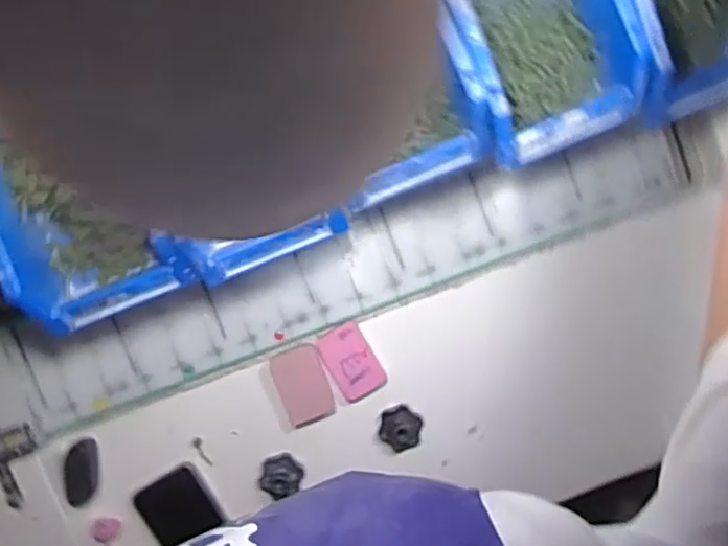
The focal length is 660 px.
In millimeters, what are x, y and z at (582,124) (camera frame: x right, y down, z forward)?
(169, -115, 514)

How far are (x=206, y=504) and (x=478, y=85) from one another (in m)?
0.475

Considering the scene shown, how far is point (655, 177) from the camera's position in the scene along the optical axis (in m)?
0.654

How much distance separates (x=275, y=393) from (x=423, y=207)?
0.236 m

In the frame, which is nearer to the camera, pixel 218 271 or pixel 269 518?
pixel 269 518

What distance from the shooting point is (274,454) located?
0.670 meters

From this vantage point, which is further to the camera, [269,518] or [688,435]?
[269,518]

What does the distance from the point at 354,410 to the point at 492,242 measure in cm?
21.9

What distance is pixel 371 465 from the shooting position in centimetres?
66.7

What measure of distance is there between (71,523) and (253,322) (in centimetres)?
26.1

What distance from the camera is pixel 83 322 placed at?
0.517 metres

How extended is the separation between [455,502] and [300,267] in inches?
13.79

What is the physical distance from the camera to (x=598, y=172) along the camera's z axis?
2.153 ft

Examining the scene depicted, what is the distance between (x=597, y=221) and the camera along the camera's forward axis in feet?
2.149

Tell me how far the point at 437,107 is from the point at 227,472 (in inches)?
16.15

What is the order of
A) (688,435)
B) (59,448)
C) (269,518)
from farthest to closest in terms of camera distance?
(59,448) > (269,518) > (688,435)

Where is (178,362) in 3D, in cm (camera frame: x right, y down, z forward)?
(-18.2, 8.8, 65.0)

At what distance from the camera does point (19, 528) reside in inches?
24.78

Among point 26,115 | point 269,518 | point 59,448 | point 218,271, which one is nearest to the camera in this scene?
point 26,115

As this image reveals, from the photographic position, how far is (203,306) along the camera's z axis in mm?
658

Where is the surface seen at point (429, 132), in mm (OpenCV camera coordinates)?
(52, -113, 532)

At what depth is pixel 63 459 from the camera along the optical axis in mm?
641

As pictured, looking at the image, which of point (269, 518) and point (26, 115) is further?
point (269, 518)
